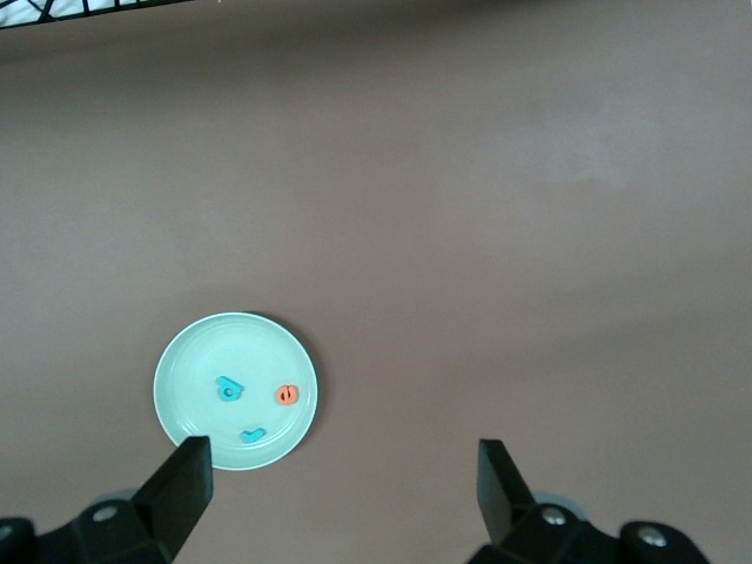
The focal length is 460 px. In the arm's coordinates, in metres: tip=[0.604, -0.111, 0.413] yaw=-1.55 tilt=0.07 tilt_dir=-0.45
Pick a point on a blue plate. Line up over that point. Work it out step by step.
Blue plate: at (236, 376)
Going straight down, the gripper lands at: (356, 314)
Offset right in the picture ≈ -0.153 m
Offset up in the picture ≈ -0.076 m
Picture right, in the arm's axes = (cos(yaw), sin(yaw)) = (cos(-1.55), sin(-1.55)) = (0.021, -1.000)
Picture up, in the arm's axes = (-sin(yaw), cos(yaw)) = (1.000, 0.021)
Move = offset right · picture right + offset up · picture up = -0.153 · (0.021, -1.000) + (-0.076) · (1.000, 0.021) = (-0.079, 0.151) m
Target = tip + move = (0.604, -0.111) + (-0.079, 0.151) = (0.525, 0.040) m
Length of the move = √((-0.079)² + 0.151²) = 0.170 m
Lined up to begin with (within 0.02 m)? 0.170 ≥ 0.02, so no
